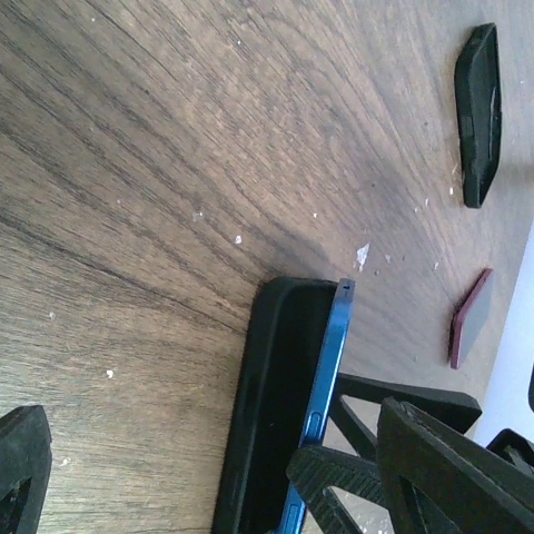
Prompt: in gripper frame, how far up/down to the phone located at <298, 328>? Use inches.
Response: It's 1.4 inches down in the gripper's frame.

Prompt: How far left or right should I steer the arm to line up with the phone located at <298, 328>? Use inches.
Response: Just about 1.6 inches to the right.

